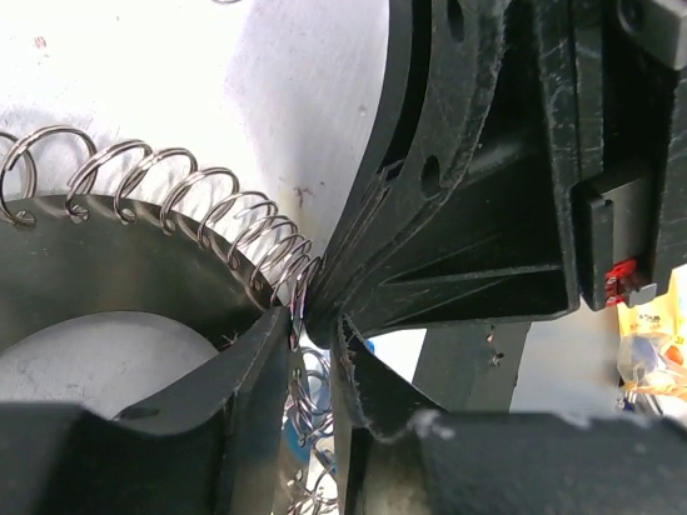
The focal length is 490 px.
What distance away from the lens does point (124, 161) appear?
4.58 inches

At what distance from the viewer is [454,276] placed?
12.9 centimetres

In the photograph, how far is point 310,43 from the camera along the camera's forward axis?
163mm

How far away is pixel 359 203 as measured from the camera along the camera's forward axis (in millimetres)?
142

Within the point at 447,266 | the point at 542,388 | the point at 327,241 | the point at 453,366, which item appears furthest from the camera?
the point at 542,388

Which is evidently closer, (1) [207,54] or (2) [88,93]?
(2) [88,93]

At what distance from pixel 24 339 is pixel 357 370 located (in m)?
0.071

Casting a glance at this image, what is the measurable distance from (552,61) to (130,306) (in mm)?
104

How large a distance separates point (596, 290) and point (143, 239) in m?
0.111

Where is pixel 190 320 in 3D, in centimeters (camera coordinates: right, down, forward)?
(-4.2, 1.7, 13.4)

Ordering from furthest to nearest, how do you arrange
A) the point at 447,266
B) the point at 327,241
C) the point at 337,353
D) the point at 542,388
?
the point at 542,388 → the point at 327,241 → the point at 447,266 → the point at 337,353

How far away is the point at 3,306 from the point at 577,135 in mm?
116

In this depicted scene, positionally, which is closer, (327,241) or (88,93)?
(88,93)

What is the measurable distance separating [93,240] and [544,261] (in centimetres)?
10.7

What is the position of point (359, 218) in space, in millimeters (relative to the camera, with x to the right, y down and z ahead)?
(4, -11, 139)

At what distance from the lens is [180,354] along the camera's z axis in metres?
0.131

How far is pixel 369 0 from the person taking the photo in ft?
0.605

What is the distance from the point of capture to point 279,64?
0.152 metres

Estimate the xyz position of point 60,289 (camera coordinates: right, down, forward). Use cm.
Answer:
(-6.3, 0.7, 10.6)

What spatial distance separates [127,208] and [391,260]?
0.066 m

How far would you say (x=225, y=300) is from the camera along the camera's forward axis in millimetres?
141

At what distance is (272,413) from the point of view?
10.5 centimetres

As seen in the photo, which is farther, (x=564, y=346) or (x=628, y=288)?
(x=564, y=346)
